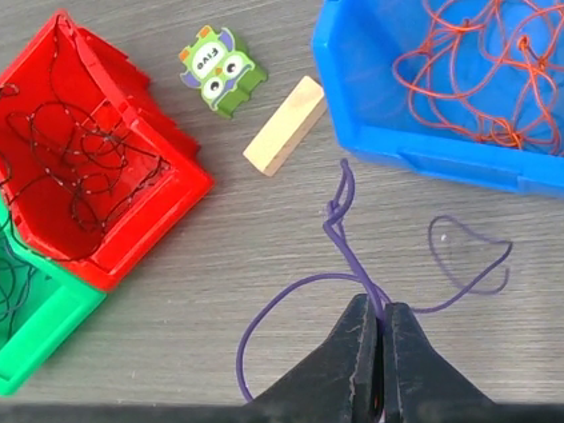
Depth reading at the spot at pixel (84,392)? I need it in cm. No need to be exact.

Approx. 49 cm

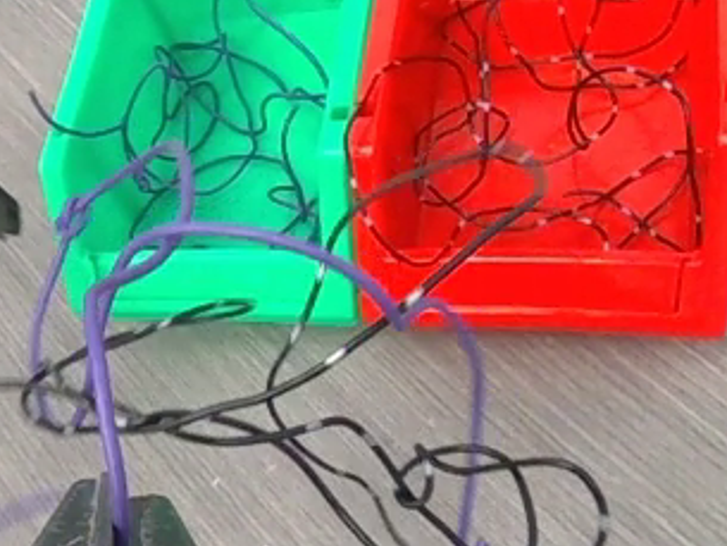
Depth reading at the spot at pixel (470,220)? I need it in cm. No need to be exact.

Approx. 43 cm

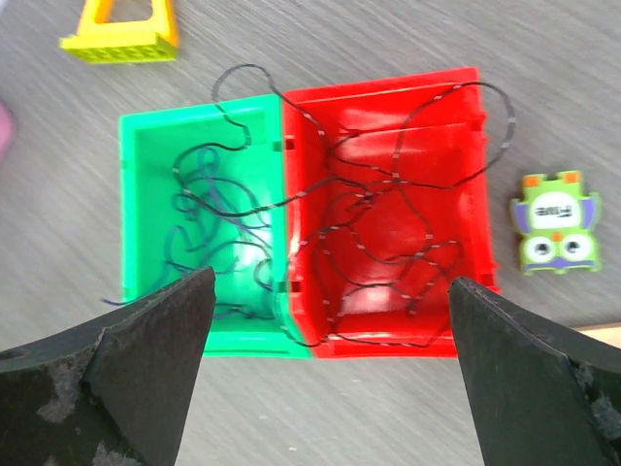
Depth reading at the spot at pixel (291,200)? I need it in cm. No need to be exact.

Approx. 26 cm

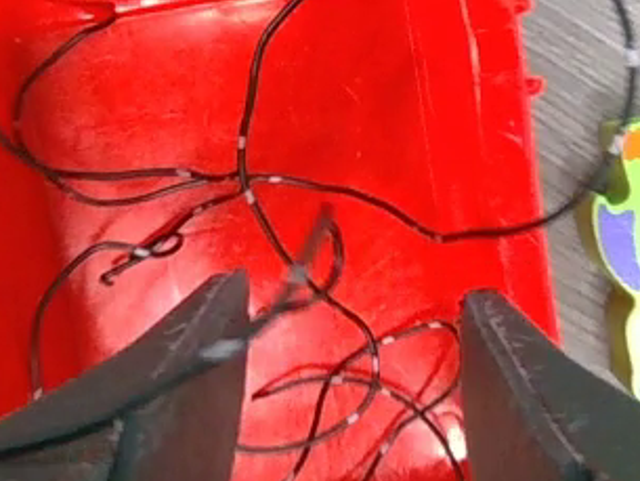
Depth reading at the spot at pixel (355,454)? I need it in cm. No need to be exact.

Approx. 24 cm

